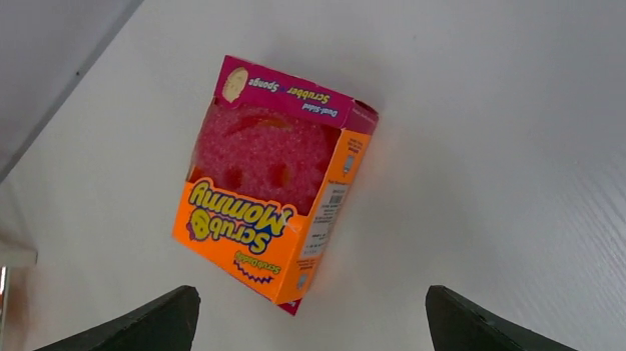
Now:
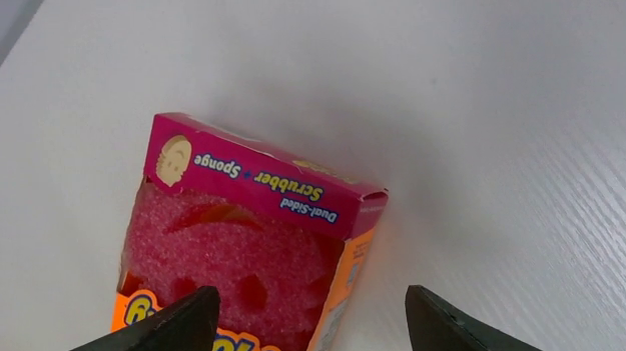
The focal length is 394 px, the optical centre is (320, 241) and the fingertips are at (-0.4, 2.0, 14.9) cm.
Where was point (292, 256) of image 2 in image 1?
[307, 144]
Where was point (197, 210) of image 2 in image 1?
[247, 118]
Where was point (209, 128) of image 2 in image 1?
[260, 64]
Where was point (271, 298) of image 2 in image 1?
[291, 174]
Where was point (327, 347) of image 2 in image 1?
[328, 221]
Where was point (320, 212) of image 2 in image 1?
[327, 111]
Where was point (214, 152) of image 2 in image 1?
[263, 76]
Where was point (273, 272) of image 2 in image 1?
[294, 156]
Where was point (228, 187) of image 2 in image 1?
[269, 99]
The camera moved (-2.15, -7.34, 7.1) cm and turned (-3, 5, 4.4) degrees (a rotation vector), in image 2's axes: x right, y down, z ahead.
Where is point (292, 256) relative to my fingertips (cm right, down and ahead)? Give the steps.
Same point in image 1: (307, 144)
Lens distortion: small
Corrected for the turn = (307, 144) rotated by (3, -5, -4.4) degrees = (264, 124)
Parallax in y = 124 − 256 = -132 px
Pixels from centre = 124 − 241 = -117 px
Depth = (focal length × move down − pixels from centre × move ahead) ÷ parallax = (394 × (-7.34) − (-117) × 7.1) ÷ (-132) = (-2891.96 − (-830.7)) ÷ (-132) = -2061.26 ÷ (-132) = 15.6 cm
Right of the camera = (x − centre x) × depth ÷ focal length = (292 − 320) × 15.6 ÷ 394 = -1.1 cm
Down from the camera = (y − centre y) × depth ÷ focal length = (256 − 241) × 15.6 ÷ 394 = 0.6 cm
From the fingertips = (right, down, depth) − fingertips = (-1.1, 0.6, 15.6) − (-0.4, 2.0, 14.9) = (-0.7, -1.4, 0.7) cm
Would the fingertips close on that exact spot? no
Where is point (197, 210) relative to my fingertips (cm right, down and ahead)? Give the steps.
Same point in image 1: (247, 118)
Lens distortion: small
Corrected for the turn = (247, 118) rotated by (3, -5, -4.4) degrees = (199, 100)
Parallax in y = 100 − 210 = -110 px
Pixels from centre = 100 − 241 = -141 px
Depth = (focal length × move down − pixels from centre × move ahead) ÷ parallax = (394 × (-7.34) − (-141) × 7.1) ÷ (-110) = (-2891.96 − (-1001.1)) ÷ (-110) = -1890.86 ÷ (-110) = 17.2 cm
Right of the camera = (x − centre x) × depth ÷ focal length = (197 − 320) × 17.2 ÷ 394 = -5.4 cm
Down from the camera = (y − centre y) × depth ÷ focal length = (210 − 241) × 17.2 ÷ 394 = -1.4 cm
From the fingertips = (right, down, depth) − fingertips = (-5.4, -1.4, 17.2) − (-0.4, 2.0, 14.9) = (-5.0, -3.4, 2.3) cm
Would the fingertips close on that exact spot? no
